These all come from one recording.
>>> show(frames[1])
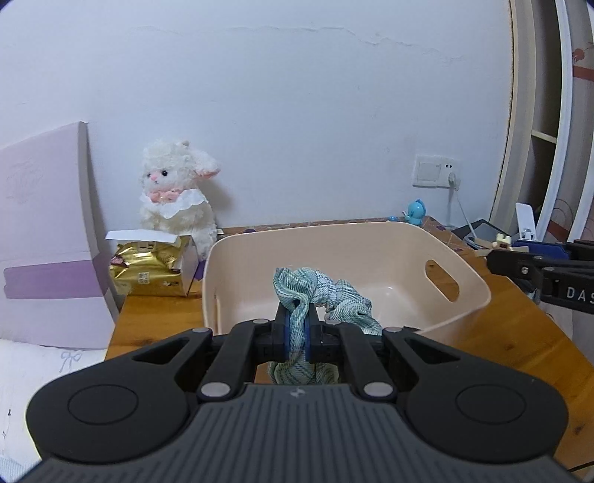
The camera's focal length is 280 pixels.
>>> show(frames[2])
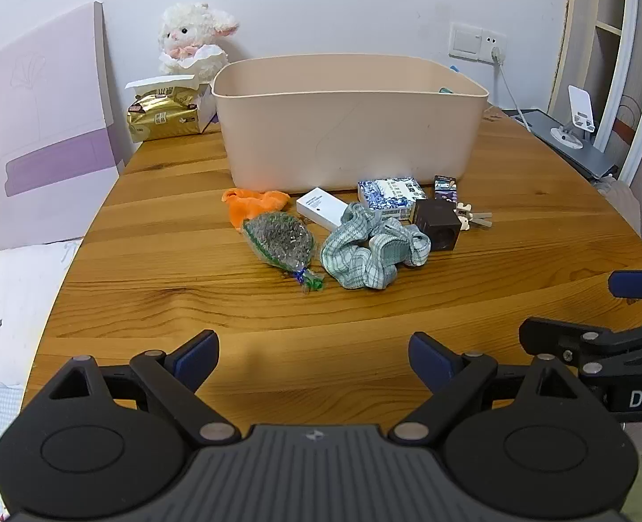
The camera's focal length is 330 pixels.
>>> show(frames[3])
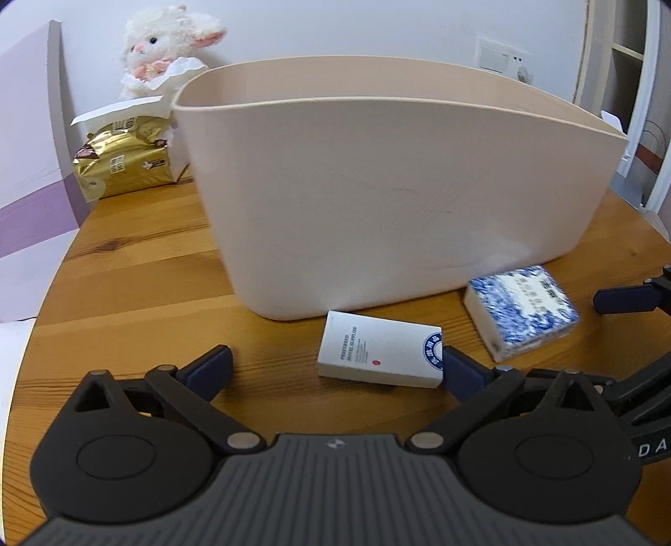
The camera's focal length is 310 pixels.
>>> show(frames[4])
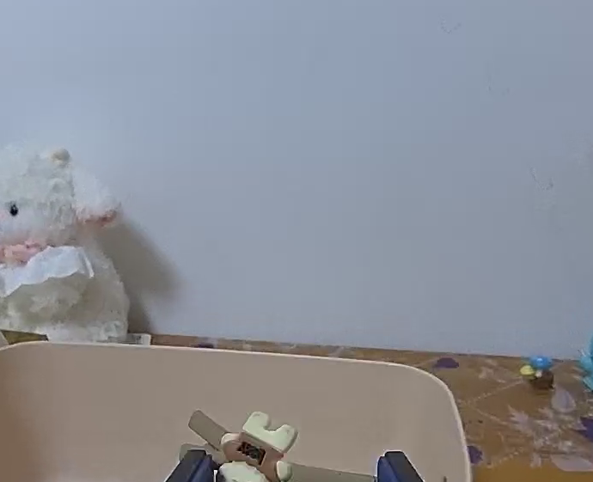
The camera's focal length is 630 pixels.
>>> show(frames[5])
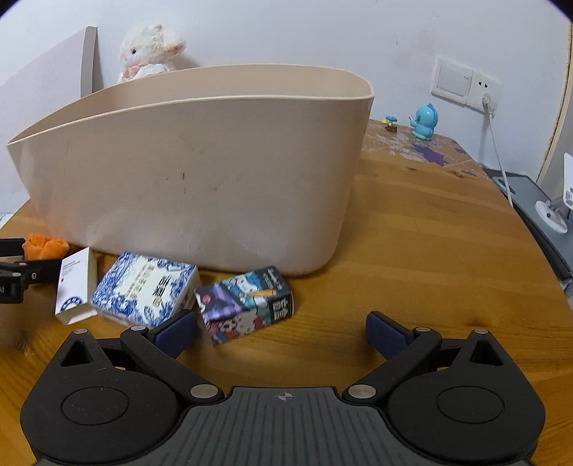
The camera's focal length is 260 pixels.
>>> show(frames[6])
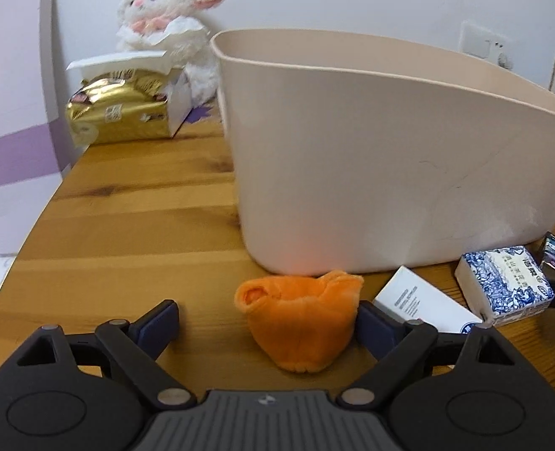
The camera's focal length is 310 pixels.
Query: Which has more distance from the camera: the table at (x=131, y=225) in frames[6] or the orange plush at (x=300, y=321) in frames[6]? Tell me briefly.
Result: Probably the table.
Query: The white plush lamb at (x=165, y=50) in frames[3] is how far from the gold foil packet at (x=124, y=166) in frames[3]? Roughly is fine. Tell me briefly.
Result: It's about 18 cm.
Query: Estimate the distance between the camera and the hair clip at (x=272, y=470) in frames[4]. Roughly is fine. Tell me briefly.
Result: It's roughly 13 cm from the lens.
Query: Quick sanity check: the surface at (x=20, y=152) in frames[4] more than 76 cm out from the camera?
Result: No
